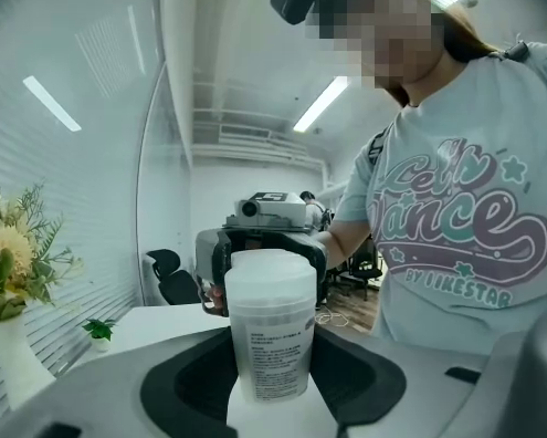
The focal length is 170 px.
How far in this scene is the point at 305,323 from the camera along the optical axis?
0.248 feet

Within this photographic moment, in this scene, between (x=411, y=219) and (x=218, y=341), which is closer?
(x=218, y=341)

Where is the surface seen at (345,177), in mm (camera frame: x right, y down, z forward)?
(1450, -867, 3270)

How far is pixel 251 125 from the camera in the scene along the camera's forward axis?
9.862 ft

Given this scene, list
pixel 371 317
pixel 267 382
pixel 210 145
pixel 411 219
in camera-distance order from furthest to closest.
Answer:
pixel 210 145, pixel 371 317, pixel 411 219, pixel 267 382

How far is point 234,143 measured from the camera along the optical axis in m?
2.951

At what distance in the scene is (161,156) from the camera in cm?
117.0

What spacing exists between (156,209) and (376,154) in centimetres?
125.8

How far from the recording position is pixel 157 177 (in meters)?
1.069

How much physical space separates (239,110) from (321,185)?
94.62 inches

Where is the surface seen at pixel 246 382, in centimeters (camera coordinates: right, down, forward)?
(-1.6, 9.8, 7.2)

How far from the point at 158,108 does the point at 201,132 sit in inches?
86.32

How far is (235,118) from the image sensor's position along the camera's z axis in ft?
9.280

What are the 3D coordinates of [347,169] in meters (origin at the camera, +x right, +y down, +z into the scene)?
(1.467, -1.009, 3.193)

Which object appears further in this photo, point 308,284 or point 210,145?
point 210,145

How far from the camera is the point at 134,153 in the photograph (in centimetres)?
68.3

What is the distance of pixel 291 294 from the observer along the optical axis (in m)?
0.074

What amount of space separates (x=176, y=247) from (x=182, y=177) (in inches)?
40.68

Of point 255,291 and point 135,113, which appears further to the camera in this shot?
point 135,113

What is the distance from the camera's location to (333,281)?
313.8cm

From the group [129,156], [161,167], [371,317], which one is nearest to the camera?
[129,156]

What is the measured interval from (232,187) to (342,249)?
122.14 inches

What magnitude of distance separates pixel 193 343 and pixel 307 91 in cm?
315.2
